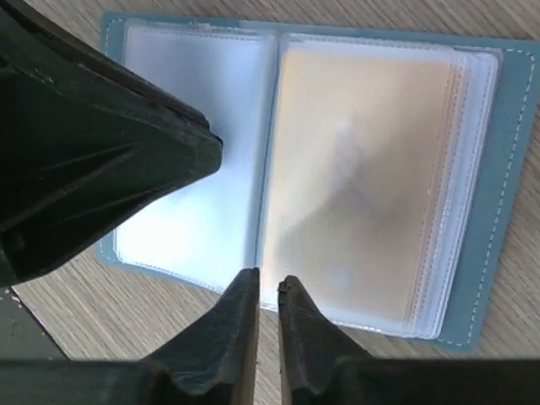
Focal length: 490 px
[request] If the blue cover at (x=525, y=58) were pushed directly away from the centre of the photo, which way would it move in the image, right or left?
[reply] right
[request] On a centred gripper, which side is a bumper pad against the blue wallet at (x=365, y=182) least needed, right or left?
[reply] left
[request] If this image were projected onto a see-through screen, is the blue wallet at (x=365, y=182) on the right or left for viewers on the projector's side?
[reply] right
